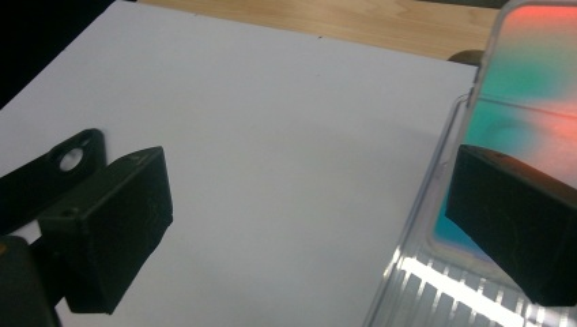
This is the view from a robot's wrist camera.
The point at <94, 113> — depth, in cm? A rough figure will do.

Close to 37 centimeters.

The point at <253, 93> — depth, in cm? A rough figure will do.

Close to 31 centimeters.

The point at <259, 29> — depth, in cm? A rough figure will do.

Close to 36 centimeters.

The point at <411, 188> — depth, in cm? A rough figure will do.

Close to 22 centimeters.

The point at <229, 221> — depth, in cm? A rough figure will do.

Close to 25 centimeters.

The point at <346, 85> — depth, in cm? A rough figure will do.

Close to 29 centimeters.

